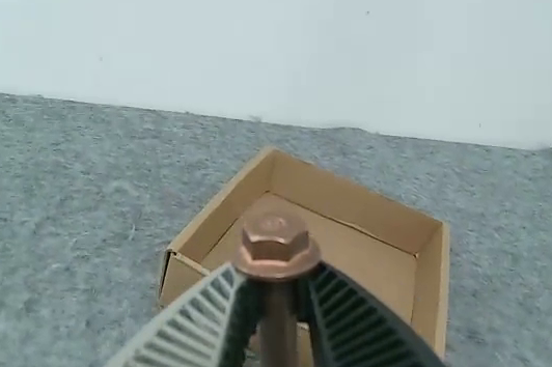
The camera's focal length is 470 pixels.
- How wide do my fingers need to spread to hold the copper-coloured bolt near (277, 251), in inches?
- 0.7 inches
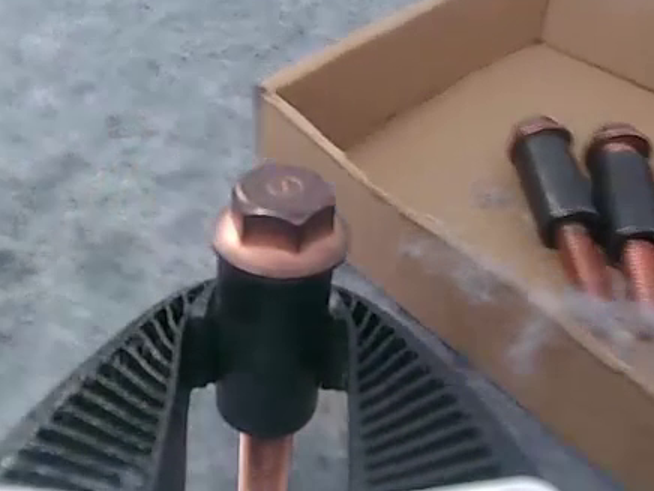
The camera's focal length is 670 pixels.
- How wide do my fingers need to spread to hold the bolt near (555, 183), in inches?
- 0.6 inches
